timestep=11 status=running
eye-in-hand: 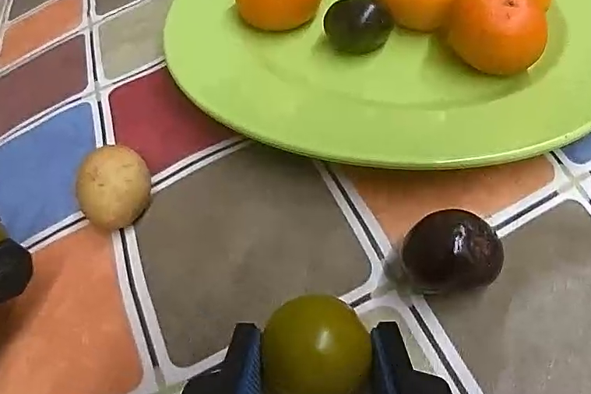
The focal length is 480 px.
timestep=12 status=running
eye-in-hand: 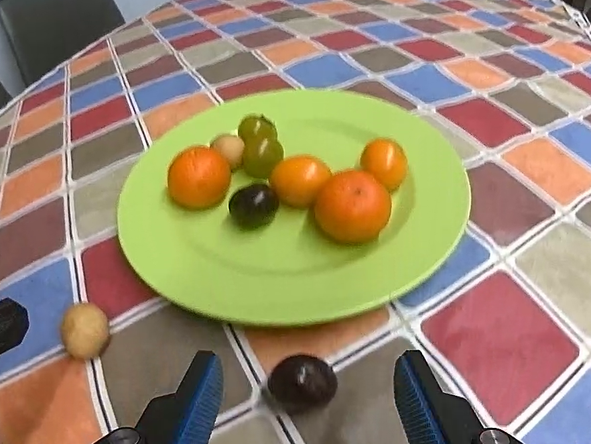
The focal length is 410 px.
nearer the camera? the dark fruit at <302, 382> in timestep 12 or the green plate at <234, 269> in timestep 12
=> The dark fruit.
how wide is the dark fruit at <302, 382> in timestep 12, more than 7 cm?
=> No.
